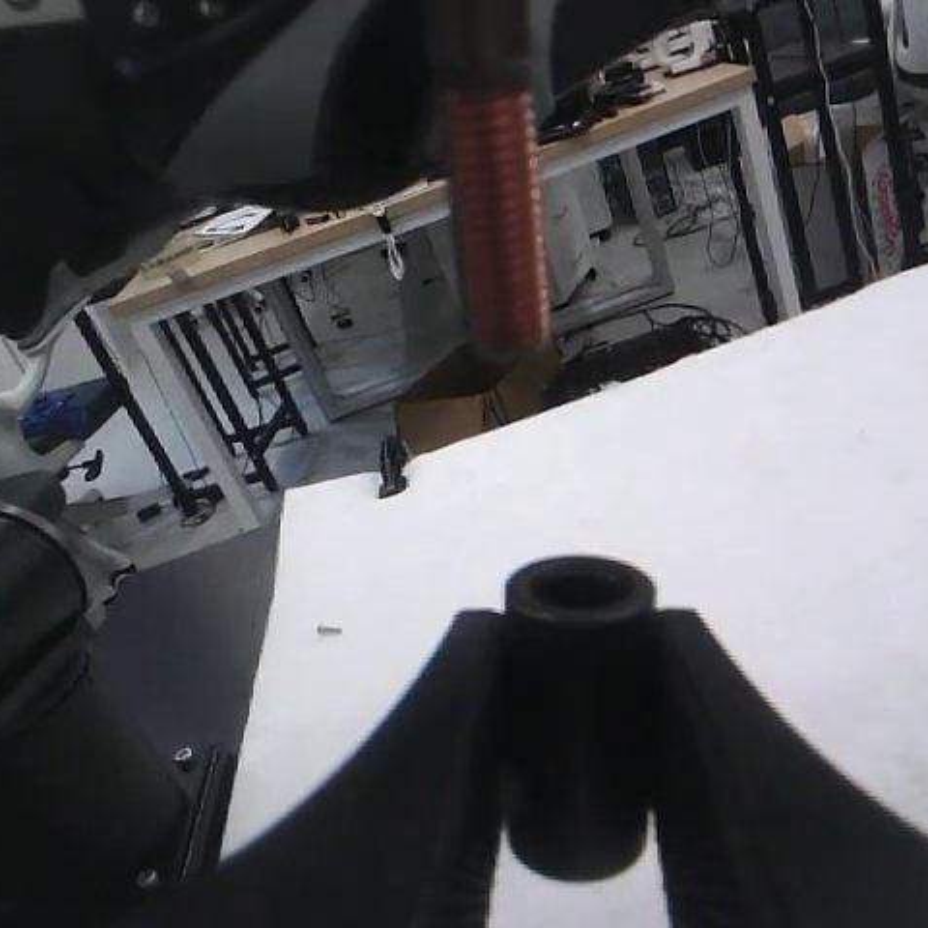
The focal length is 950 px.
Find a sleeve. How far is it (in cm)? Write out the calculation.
Location: (579, 722)
Opposite edges: (580, 555), (580, 880)
Size in pixels = 880 - 555 = 325 px
True size: about 3.6 cm
Distance = focal length * true size / size in pixels = 950 * 3.6 / 325 = 10.5 cm
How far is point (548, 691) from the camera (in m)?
0.104
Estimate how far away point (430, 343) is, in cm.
299.7
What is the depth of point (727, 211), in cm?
315.3
